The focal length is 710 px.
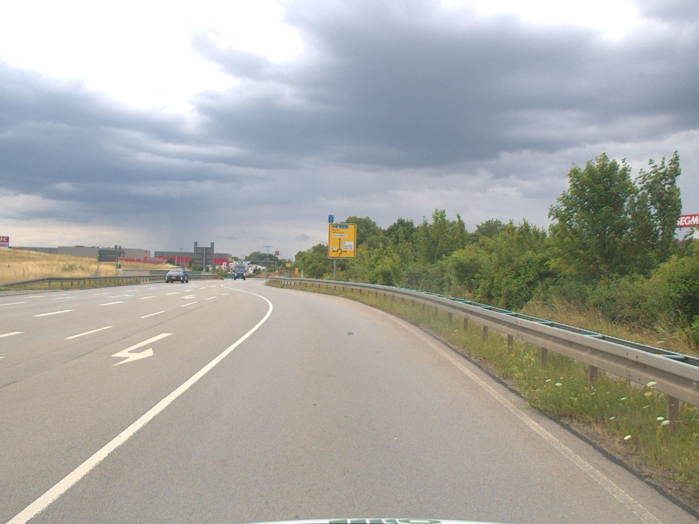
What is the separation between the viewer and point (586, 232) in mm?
23669

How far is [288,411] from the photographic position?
294 inches

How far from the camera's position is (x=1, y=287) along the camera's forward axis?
139ft

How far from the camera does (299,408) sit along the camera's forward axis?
7724mm

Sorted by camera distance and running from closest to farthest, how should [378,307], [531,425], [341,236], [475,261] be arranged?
[531,425] < [378,307] < [475,261] < [341,236]

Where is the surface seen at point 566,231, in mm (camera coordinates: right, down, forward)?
(6886, -914, 22385)

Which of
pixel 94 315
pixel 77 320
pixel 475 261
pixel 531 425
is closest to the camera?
pixel 531 425

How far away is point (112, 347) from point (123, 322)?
6.28 metres

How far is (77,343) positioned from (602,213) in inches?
605

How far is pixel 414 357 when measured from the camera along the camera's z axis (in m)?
11.9

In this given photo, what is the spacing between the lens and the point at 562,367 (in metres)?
10.4

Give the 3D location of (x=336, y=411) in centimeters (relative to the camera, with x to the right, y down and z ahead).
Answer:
(-14, 152, 752)

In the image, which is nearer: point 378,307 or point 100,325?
point 100,325

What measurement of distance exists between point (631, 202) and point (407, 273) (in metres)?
21.3

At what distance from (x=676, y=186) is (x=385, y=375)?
49.9 ft

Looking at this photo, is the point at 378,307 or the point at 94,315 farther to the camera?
the point at 378,307

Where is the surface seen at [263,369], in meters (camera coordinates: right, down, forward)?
(-1.28, 1.53, 10.49)

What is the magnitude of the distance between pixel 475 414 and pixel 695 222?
1134cm

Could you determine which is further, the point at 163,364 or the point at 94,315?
the point at 94,315

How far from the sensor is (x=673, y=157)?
20.6 m

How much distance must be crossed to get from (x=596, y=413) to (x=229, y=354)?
6.96m

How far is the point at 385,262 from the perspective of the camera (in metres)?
52.3

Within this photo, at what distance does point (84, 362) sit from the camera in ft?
36.4
